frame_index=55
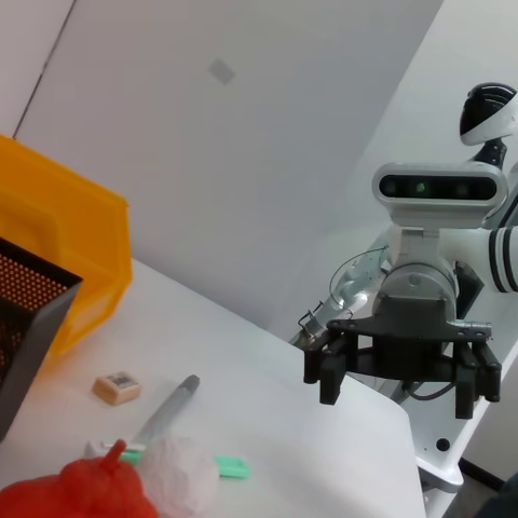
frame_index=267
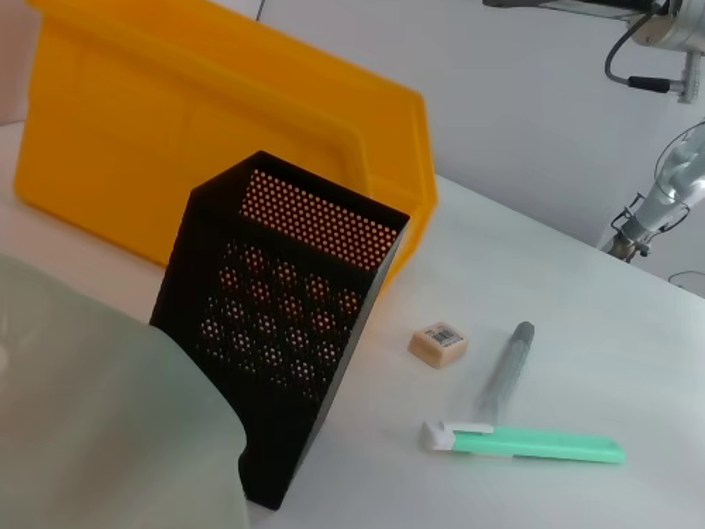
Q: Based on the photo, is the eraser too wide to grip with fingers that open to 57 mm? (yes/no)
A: No.
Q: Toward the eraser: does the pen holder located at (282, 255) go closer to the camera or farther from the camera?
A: Farther.
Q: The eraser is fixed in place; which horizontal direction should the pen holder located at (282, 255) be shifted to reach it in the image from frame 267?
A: Right.
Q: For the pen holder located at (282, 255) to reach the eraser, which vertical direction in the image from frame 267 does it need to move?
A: Down.
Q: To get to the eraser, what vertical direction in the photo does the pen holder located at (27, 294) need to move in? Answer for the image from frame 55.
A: Down.
